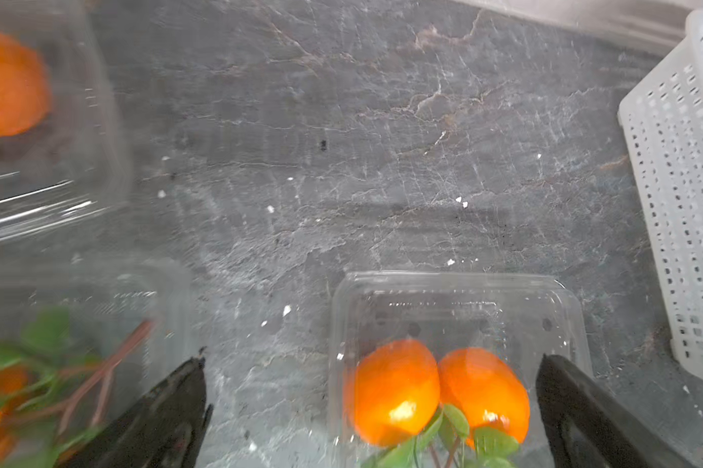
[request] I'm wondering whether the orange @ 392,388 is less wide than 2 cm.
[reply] No
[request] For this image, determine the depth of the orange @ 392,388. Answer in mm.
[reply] 198 mm
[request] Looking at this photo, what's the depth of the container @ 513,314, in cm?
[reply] 29.5 cm
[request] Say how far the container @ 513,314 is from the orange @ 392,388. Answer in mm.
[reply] 147 mm
